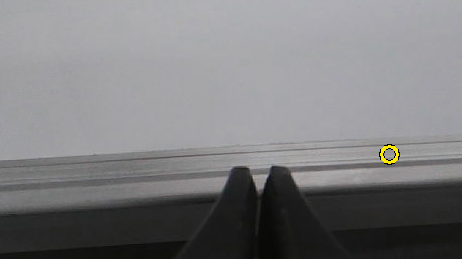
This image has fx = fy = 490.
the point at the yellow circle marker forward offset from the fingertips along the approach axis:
6.7 cm
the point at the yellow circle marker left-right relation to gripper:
Right
